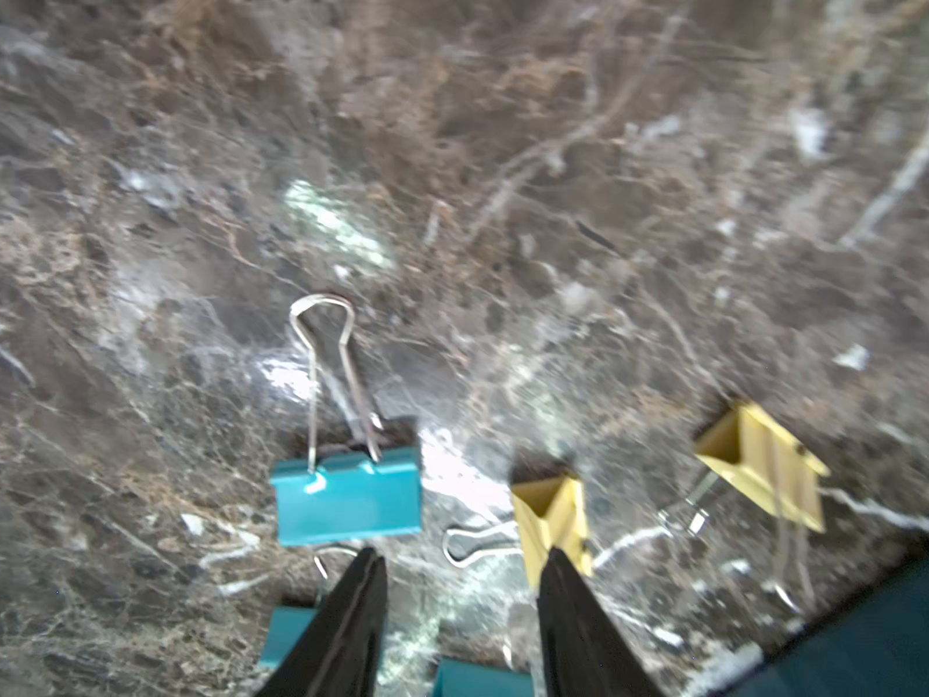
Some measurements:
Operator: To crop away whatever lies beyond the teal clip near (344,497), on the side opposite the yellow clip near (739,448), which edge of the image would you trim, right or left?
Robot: left
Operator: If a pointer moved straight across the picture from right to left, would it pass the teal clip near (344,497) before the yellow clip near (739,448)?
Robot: no
